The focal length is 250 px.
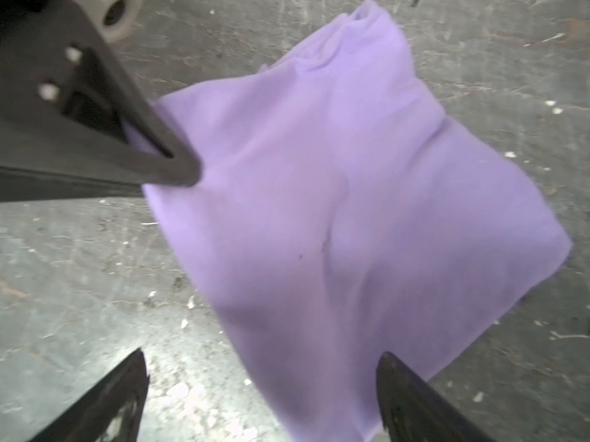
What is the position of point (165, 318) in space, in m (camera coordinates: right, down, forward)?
(-0.090, 0.063, 0.160)

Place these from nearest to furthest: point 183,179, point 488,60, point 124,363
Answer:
point 124,363
point 183,179
point 488,60

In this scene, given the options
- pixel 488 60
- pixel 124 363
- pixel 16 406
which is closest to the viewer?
pixel 124 363

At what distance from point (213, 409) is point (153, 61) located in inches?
9.98

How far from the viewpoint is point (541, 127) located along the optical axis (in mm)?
211

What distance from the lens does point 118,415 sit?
0.226ft

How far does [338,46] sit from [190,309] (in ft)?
0.673

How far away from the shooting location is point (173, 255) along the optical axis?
16.8 cm

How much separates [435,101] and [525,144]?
0.247 feet

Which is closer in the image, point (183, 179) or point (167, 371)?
point (183, 179)

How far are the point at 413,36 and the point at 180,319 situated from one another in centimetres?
27.6

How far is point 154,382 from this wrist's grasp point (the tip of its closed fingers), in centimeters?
11.0

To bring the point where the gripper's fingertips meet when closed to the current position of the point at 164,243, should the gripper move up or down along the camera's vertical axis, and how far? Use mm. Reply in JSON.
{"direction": "up", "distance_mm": 35}

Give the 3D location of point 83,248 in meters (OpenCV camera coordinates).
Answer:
(-0.156, 0.019, 0.163)

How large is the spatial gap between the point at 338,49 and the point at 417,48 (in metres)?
0.077

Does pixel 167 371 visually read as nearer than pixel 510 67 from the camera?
Yes

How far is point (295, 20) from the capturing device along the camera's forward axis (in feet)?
0.703

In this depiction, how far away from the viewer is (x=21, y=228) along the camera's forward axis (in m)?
0.162

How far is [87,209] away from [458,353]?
0.891 ft

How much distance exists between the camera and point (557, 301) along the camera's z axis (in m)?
0.186

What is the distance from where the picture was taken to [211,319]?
16.2 centimetres

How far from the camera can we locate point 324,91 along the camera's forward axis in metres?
0.178

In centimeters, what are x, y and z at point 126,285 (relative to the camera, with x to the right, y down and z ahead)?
(-12.0, 4.3, 16.2)

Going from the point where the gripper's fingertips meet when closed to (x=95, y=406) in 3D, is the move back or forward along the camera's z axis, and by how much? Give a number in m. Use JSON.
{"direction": "back", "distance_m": 0.033}

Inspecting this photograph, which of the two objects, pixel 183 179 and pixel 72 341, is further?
pixel 72 341

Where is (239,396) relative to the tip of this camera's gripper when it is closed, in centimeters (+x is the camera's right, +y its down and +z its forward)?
(-2.3, 5.5, 6.2)

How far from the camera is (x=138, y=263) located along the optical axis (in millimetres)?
165
